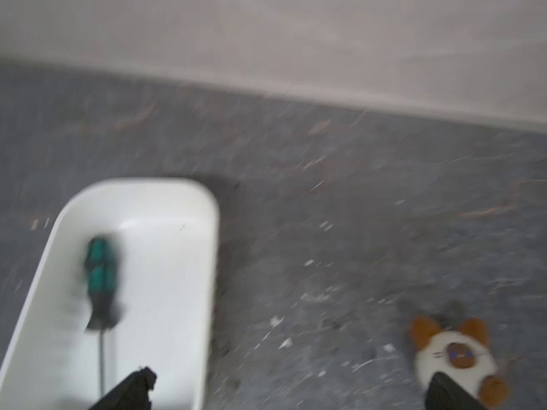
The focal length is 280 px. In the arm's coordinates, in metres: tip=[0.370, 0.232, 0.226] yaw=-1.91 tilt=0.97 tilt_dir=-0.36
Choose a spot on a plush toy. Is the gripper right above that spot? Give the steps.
Plush toy: pixel (454, 353)
Where the gripper would land: (290, 389)
Gap right in the picture: about 0.158 m
Gap up in the picture: about 0.030 m
Picture right, in the arm's axes = (cos(yaw), sin(yaw)) = (cos(-1.91), sin(-1.91)) = (-0.333, -0.943)
Picture up, in the arm's axes = (-sin(yaw), cos(yaw)) = (0.943, -0.333)
Move = gap right * picture right + gap up * picture up = 0.158 * (-0.333, -0.943) + 0.030 * (0.943, -0.333) = (-0.024, -0.159) m
New position = tip + move = (0.370, 0.232) + (-0.024, -0.159) = (0.346, 0.073) m
Length of the move = sqrt((-0.024)^2 + (-0.159)^2) = 0.161 m
Lined up (within 0.02 m)? 0.161 >= 0.02, so no
